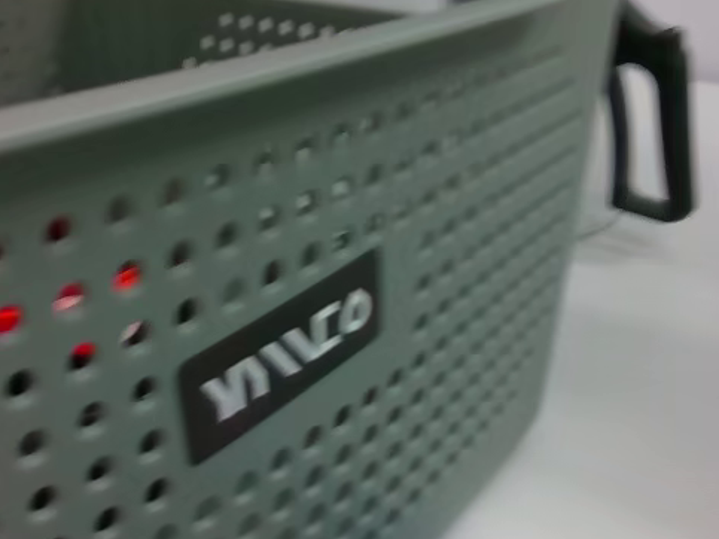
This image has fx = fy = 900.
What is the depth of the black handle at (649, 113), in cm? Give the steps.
Real size: about 9.6 cm
Opposite edges: (646, 17), (654, 220)
Apparent size = sqrt((654 - 646)^2 + (220 - 17)^2) = 203 px
Depth = focal length * real size / apparent size = 900 * 9.6 / 203 = 42.6 cm
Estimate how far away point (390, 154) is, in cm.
17.8
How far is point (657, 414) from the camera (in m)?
0.338
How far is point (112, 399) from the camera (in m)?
0.141
